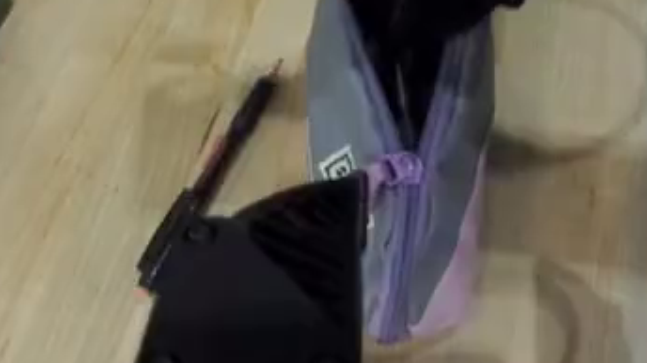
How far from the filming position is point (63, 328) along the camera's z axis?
344 millimetres

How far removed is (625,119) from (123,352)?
0.963ft

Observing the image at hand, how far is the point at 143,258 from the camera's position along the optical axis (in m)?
0.349

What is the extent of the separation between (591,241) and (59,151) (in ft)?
0.940

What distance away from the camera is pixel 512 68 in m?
0.390

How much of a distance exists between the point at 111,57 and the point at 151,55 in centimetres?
2.2

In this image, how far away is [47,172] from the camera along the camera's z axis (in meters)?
0.371

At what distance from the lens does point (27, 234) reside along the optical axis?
0.360 metres

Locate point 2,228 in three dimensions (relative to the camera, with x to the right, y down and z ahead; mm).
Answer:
(-162, 23, 361)

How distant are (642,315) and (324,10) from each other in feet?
0.721

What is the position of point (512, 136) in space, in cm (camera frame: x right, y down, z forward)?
(10.6, -2.5, 37.6)

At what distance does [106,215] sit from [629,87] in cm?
29.8

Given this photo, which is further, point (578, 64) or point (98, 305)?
point (578, 64)

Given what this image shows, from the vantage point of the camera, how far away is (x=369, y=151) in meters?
0.282

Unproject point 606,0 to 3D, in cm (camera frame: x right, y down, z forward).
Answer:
(17.4, -11.1, 40.5)

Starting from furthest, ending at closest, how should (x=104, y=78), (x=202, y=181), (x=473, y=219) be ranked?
(x=104, y=78)
(x=202, y=181)
(x=473, y=219)

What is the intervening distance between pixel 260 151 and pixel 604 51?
0.691ft

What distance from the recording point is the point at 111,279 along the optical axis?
0.352 meters

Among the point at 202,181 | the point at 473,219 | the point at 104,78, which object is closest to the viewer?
the point at 473,219

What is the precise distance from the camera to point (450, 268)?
0.317m

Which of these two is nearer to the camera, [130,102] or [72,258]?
[72,258]

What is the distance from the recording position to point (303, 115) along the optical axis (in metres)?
0.380

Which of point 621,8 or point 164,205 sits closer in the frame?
point 164,205
